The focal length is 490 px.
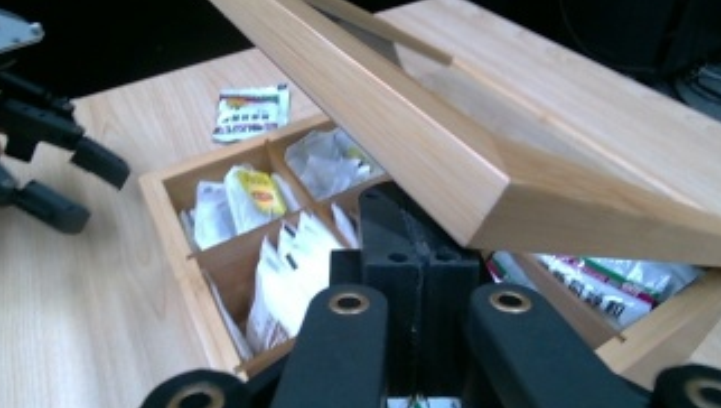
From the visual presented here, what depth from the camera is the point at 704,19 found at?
1542 mm

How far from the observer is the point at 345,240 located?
0.241m

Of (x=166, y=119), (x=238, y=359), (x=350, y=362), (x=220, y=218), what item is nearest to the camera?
(x=350, y=362)

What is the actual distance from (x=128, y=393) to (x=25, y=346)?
0.080 meters

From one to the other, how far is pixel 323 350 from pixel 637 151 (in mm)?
414

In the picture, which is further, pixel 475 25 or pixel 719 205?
pixel 475 25

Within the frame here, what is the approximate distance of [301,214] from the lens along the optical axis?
0.843 ft

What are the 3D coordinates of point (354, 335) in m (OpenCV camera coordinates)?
(-0.001, 0.017, 0.065)

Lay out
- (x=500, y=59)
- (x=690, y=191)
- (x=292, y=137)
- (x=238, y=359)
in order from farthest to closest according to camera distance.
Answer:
(x=500, y=59) > (x=690, y=191) > (x=292, y=137) > (x=238, y=359)

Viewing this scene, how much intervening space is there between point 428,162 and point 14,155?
369 mm

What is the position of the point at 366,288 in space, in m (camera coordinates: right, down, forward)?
(0.001, 0.013, 0.074)

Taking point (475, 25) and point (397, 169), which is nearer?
point (397, 169)

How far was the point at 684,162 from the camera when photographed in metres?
0.385

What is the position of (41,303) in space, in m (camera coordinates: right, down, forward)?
(-0.207, 0.064, 0.313)

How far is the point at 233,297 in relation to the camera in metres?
0.264

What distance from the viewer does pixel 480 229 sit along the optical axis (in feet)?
0.243

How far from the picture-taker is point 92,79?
3.055 feet

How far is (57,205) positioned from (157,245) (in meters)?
0.073

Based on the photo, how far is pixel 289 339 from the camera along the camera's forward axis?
20.4cm

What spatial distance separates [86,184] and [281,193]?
20.5cm

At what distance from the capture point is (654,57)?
156.0 centimetres

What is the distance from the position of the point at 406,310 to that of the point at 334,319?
0.018 metres

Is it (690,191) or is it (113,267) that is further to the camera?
(690,191)
